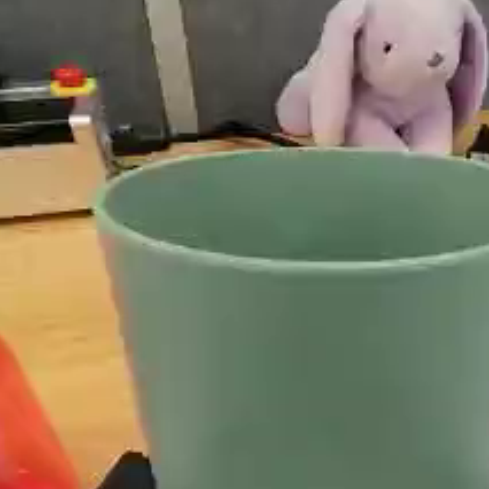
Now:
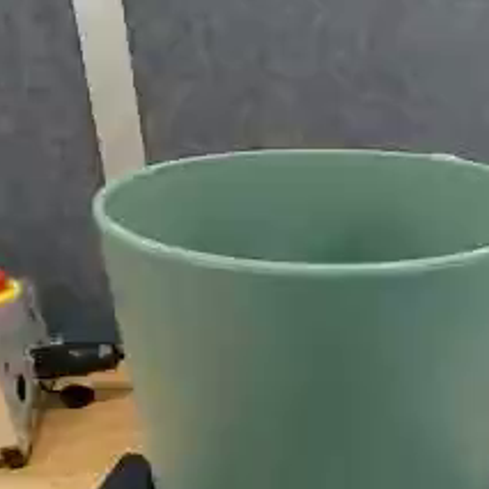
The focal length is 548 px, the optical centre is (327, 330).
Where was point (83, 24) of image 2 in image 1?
out of view
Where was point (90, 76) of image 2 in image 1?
out of view
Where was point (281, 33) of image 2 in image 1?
out of view
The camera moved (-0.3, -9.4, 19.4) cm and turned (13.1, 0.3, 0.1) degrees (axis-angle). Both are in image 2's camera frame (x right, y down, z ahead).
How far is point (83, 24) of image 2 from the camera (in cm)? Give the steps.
Same point in image 1: out of view, so can't triangulate
Depth by eye ≈ 49.5 cm
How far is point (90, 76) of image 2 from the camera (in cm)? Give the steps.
Same point in image 1: out of view, so can't triangulate
Depth by eye ≈ 51.4 cm
